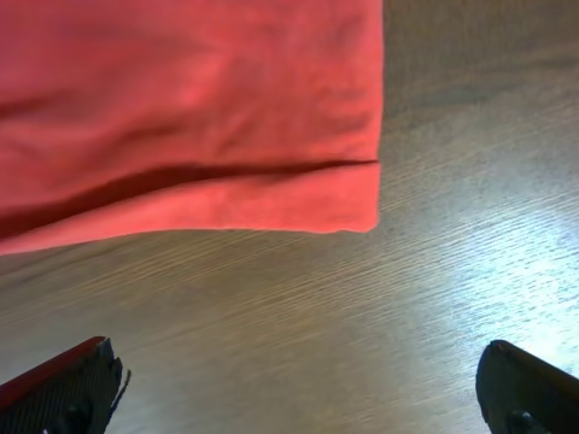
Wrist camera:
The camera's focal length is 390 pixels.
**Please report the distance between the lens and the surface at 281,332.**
25.6cm

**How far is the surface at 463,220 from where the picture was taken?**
23.9cm

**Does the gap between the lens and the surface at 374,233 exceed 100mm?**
yes

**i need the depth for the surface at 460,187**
23.5cm

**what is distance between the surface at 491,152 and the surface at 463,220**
4.3cm

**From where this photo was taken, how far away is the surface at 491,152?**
23.0cm

